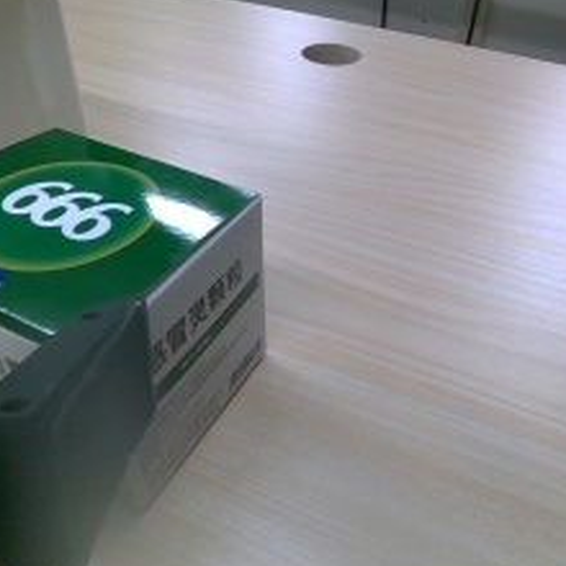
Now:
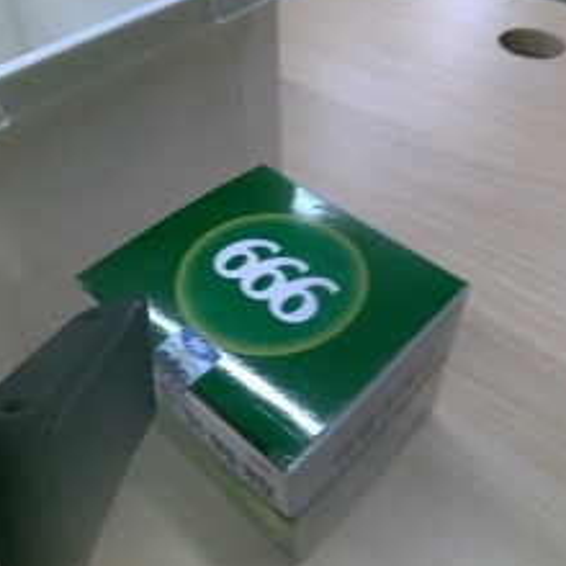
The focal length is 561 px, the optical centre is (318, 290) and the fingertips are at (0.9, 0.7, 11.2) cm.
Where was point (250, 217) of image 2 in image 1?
[41, 166]
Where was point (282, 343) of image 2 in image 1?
[73, 257]
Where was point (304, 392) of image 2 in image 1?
[97, 292]
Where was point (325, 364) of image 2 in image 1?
[118, 267]
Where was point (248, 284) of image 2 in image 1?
[38, 216]
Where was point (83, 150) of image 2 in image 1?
out of view
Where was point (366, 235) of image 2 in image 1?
[160, 169]
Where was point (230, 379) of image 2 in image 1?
[17, 293]
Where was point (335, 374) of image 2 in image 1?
[130, 274]
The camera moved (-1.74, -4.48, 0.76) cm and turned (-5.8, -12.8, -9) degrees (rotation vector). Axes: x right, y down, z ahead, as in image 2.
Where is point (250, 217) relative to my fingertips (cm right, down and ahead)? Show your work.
Same point in image 1: (41, 166)
Lens distortion: small
Corrected for the turn = (41, 166) rotated by (5.8, 12.8, 9) degrees = (203, 86)
Shift in y = 86 - 217 = -131 px
Pixels from centre = 86 - 290 = -204 px
Depth = (focal length * move down - pixels from centre * move ahead) / shift = (561 * (-4.48) - (-204) * 0.76) / (-131) = (-2513.28 - (-155.04)) / (-131) = -2358.24 / (-131) = 18.0 cm
Right of the camera = (x - centre x) * depth / focal length = (250 - 318) * 18.0 / 561 = -2.2 cm
Down from the camera = (y - centre y) * depth / focal length = (217 - 290) * 18.0 / 561 = -2.3 cm
From the fingertips = (right, down, depth) - fingertips = (-2.2, -2.3, 18.0) - (0.9, 0.7, 11.2) = (-3.1, -3.0, 6.8) cm
Between the fingers? no
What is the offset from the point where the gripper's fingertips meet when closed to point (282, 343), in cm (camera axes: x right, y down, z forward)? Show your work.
Same point in image 1: (73, 257)
Lens distortion: small
Corrected for the turn = (73, 257) rotated by (5.8, 12.8, 9) degrees = (220, 177)
Shift in y = 177 - 343 = -166 px
Pixels from centre = 177 - 290 = -113 px
Depth = (focal length * move down - pixels from centre * move ahead) / shift = (561 * (-4.48) - (-113) * 0.76) / (-166) = (-2513.28 - (-85.88)) / (-166) = -2427.4 / (-166) = 14.6 cm
Right of the camera = (x - centre x) * depth / focal length = (282 - 318) * 14.6 / 561 = -0.9 cm
Down from the camera = (y - centre y) * depth / focal length = (343 - 290) * 14.6 / 561 = 1.4 cm
From the fingertips = (right, down, depth) - fingertips = (-0.9, 1.4, 14.6) - (0.9, 0.7, 11.2) = (-1.8, 0.7, 3.4) cm
Between the fingers? no
